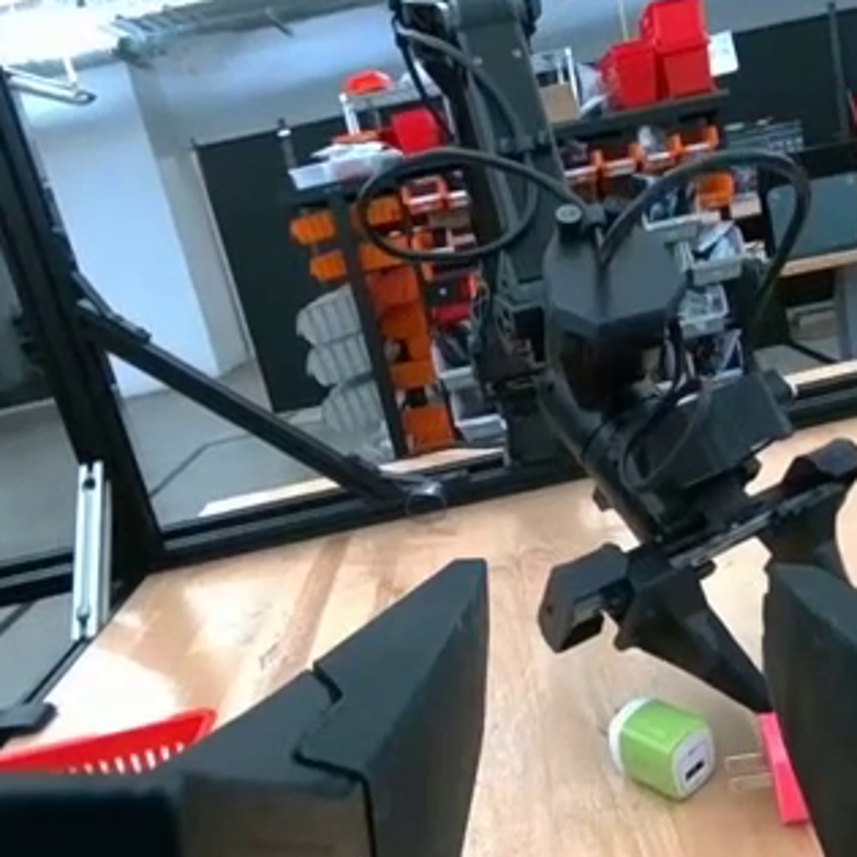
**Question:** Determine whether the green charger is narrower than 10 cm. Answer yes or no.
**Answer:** Yes.

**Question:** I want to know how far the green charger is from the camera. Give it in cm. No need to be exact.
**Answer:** 36 cm.

